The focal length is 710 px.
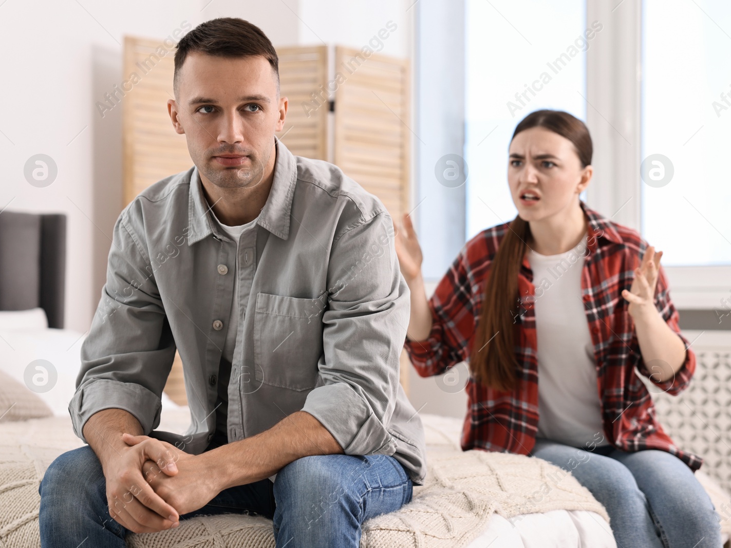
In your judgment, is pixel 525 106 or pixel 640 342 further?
pixel 525 106

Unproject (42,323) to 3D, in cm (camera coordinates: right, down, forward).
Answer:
(-122, 19, 266)

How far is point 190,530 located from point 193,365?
288 millimetres

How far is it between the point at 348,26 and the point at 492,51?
26.8 inches

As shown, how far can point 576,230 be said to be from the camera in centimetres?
184

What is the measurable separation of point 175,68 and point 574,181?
1.04 meters

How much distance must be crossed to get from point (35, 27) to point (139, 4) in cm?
55

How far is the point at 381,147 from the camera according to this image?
3102 mm

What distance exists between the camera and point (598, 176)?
114 inches

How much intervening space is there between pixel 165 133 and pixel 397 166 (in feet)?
3.33

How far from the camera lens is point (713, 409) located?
96.2 inches

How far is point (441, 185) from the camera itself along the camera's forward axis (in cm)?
347

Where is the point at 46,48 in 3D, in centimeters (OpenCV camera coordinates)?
(-125, -88, 274)

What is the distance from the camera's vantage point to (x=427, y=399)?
129 inches

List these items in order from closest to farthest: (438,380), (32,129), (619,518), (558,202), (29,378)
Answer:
1. (619,518)
2. (558,202)
3. (29,378)
4. (32,129)
5. (438,380)

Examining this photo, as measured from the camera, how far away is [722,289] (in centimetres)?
253

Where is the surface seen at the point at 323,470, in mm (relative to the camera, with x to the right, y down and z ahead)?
(-60, 281, 1011)

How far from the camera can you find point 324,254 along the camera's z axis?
122cm

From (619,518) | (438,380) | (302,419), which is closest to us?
(302,419)

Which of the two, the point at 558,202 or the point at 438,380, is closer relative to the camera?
the point at 558,202

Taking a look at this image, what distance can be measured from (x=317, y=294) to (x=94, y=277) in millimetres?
2090

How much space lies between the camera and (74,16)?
2.85m
